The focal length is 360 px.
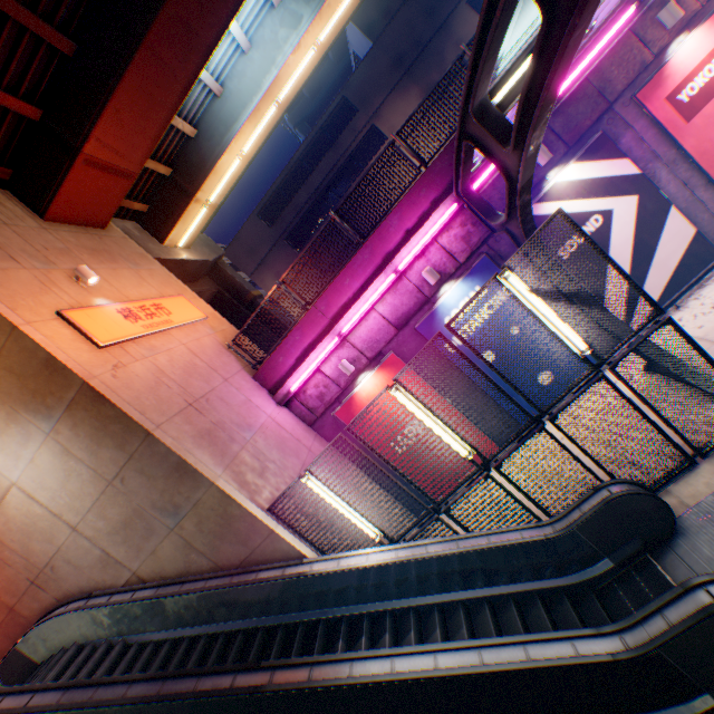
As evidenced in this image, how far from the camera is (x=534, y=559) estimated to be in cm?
604

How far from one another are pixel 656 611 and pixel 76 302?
1127 centimetres

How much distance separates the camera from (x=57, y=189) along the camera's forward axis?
9273 millimetres

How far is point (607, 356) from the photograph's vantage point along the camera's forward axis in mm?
5848

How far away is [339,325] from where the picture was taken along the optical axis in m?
10.0

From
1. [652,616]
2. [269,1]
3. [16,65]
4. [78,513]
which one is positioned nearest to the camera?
[652,616]

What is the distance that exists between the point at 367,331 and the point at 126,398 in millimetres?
5956

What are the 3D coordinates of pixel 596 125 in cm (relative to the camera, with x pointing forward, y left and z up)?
(851, -570, 552)

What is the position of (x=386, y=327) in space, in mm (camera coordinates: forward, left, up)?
(10070, -834, 834)

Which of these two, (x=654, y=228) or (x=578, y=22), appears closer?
(x=578, y=22)

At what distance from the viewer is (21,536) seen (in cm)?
759

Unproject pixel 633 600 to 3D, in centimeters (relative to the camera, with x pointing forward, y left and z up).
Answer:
(550, -426, -376)

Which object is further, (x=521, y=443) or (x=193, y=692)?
(x=521, y=443)

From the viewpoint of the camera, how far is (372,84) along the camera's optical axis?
26.7 m

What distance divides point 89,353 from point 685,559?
35.6 ft

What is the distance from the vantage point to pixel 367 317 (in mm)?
10047

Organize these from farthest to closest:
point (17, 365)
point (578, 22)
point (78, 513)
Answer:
point (78, 513), point (17, 365), point (578, 22)

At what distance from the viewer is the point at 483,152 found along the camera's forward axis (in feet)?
18.3

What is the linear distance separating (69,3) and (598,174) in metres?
12.7

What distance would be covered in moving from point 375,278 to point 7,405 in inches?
330

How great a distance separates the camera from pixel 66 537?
295 inches

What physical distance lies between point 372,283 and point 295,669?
798 cm

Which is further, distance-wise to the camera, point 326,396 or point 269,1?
point 269,1
